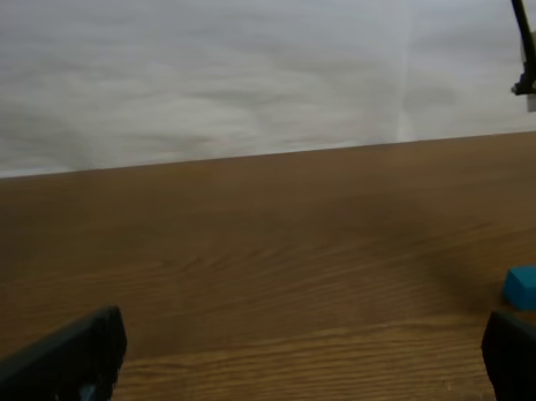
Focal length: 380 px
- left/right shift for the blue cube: Right: 18.2 cm
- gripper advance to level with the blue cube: 18.7 cm
